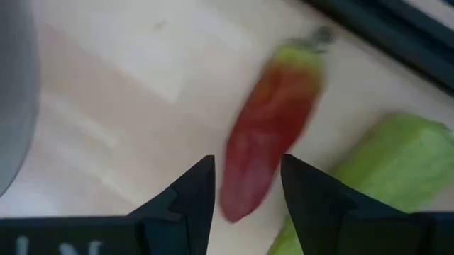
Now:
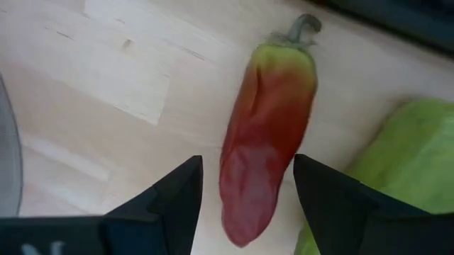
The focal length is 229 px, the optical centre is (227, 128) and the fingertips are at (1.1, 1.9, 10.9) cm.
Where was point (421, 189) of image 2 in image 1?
[393, 189]
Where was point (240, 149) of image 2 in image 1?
[248, 131]
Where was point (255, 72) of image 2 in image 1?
[276, 67]
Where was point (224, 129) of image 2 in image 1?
[234, 115]
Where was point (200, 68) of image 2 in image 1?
[223, 59]
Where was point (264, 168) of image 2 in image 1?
[266, 152]
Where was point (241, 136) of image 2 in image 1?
[252, 120]
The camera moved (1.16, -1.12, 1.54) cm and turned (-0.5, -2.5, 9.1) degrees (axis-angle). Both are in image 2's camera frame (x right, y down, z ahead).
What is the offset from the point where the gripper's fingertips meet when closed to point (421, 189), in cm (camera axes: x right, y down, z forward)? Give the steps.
Same point in image 1: (393, 189)
Lens distortion: small
Corrected for the turn = (393, 189) rotated by (0.5, 2.5, -9.1) degrees = (416, 160)
Disparity in y = 160 - 189 = -29 px
Pixels from centre = 160 - 128 = 32 px
Depth = (focal length * move down - pixels from centre * move ahead) / disparity = (229 * (-1.12) - 32 * 1.54) / (-29) = (-256.48 - 49.28) / (-29) = -305.76 / (-29) = 10.5 cm
Right of the camera = (x - centre x) * depth / focal length = (421 - 227) * 10.5 / 229 = 8.9 cm
Down from the camera = (y - centre y) * depth / focal length = (189 - 128) * 10.5 / 229 = 2.8 cm
From the fingertips = (right, down, depth) - fingertips = (8.9, 2.8, 10.5) - (1.1, 1.9, 10.9) = (7.8, 0.9, -0.4) cm
Would the fingertips close on that exact spot? no
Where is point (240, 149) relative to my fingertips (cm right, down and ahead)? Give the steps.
Same point in image 1: (248, 131)
Lens distortion: small
Corrected for the turn = (248, 131) rotated by (0.5, 2.5, -9.1) degrees = (258, 125)
Disparity in y = 125 - 149 = -24 px
Pixels from centre = 125 - 128 = -3 px
Depth = (focal length * move down - pixels from centre * move ahead) / disparity = (229 * (-1.12) - (-3) * 1.54) / (-24) = (-256.48 - (-4.62)) / (-24) = -251.86 / (-24) = 10.5 cm
Right of the camera = (x - centre x) * depth / focal length = (240 - 227) * 10.5 / 229 = 0.6 cm
Down from the camera = (y - centre y) * depth / focal length = (149 - 128) * 10.5 / 229 = 1.0 cm
From the fingertips = (right, down, depth) - fingertips = (0.6, 1.0, 10.5) - (1.1, 1.9, 10.9) = (-0.5, -0.9, -0.4) cm
Would the fingertips close on that exact spot? yes
